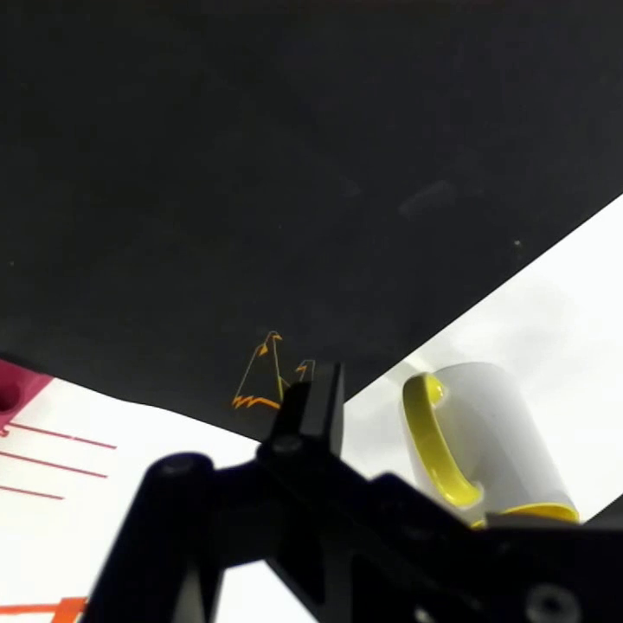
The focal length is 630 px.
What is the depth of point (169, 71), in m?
0.217
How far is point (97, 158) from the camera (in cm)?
23.2
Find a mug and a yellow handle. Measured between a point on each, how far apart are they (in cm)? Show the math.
Mug: at (484, 468), depth: about 31.6 cm
Yellow handle: at (423, 390), depth: about 32.3 cm
Gap in the image plane: about 4.9 cm
Depth gap = 32.3 - 31.6 = 0.7 cm
Total distance = sqrt(gap in the image plane^2 + depth gap^2) = sqrt(4.9^2 + 0.7^2) = 4.9 cm
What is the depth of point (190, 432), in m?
0.361
